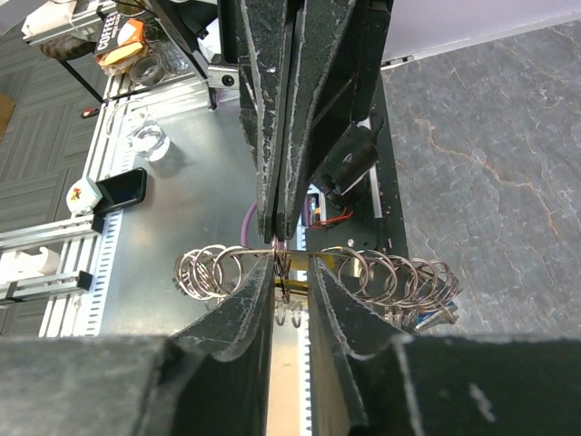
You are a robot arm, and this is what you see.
From the viewpoint of this photo, the spot at pixel 557,123 is 0.541 m away.
The camera's distance to the spot at pixel 506,310 comes out to 0.462 m.
The distance between the lens and the spot at pixel 297,351 is 0.519 m.
From where the picture was taken, the spot at pixel 162,307 is about 0.615 m away.
In camera coordinates, the spot at pixel 192,137 has a depth of 0.762 m.
In camera coordinates, the spot at pixel 267,53 has a depth of 0.126 m.
The spot at pixel 162,152 appears at a camera distance of 0.751 m.
